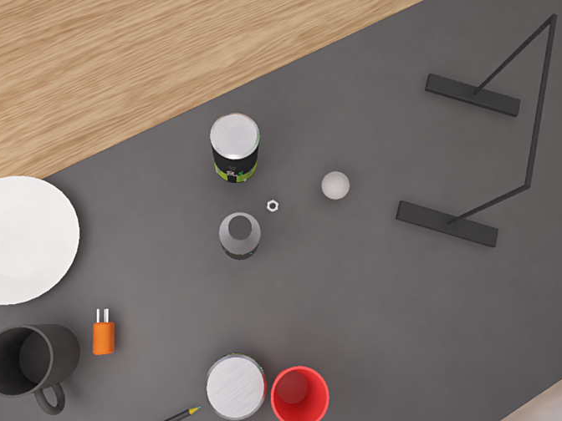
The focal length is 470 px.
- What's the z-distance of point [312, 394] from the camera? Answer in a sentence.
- It's roughly 648 mm from the lens.
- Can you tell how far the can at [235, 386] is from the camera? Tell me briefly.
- 639 mm, roughly.
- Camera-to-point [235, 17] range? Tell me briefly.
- 1839 mm or so.
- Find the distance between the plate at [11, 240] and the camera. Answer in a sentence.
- I'd estimate 687 mm.
